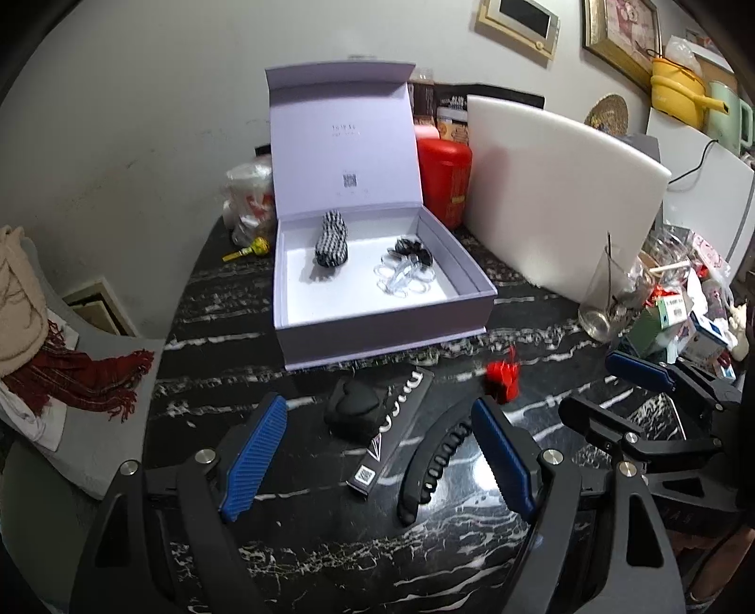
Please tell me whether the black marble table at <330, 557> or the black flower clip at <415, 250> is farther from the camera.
the black flower clip
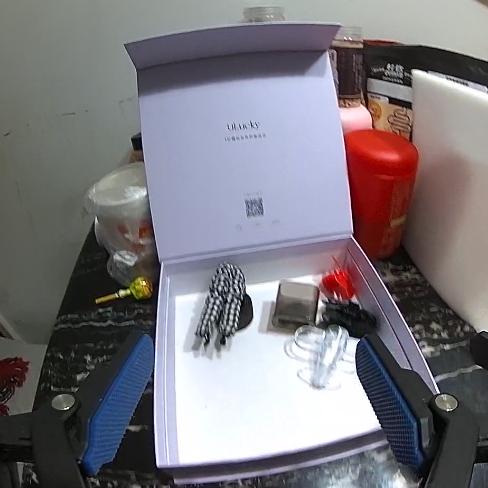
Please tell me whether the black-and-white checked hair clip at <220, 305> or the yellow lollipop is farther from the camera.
the yellow lollipop
